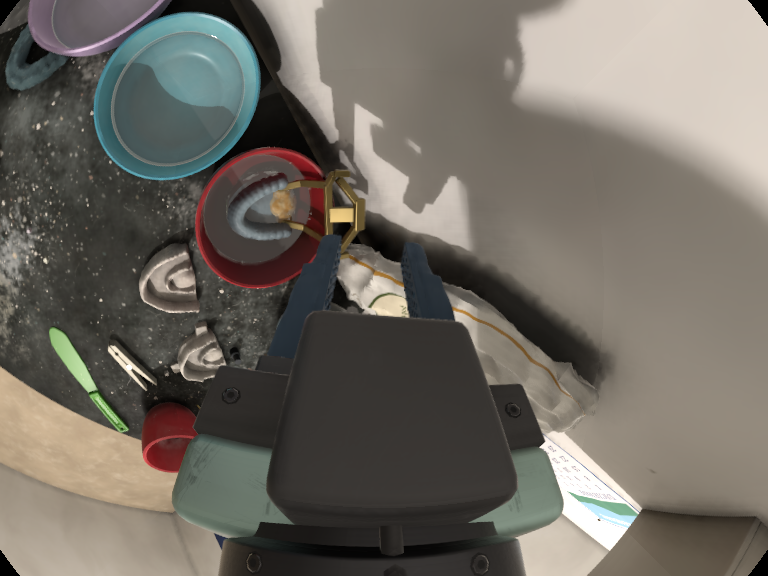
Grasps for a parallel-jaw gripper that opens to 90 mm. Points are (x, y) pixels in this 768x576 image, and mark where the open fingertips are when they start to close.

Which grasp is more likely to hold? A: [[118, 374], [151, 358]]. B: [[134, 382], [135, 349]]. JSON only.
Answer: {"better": "A", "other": "slips"}

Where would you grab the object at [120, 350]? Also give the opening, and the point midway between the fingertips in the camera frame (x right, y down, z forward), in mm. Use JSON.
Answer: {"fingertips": [[119, 371], [144, 356]], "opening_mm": 38, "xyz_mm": [-261, 79, 198]}

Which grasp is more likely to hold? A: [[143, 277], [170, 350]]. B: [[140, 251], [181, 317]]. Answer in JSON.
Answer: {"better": "B", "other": "finger_hits_object"}

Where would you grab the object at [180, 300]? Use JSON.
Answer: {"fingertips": [[169, 232], [172, 316]]}

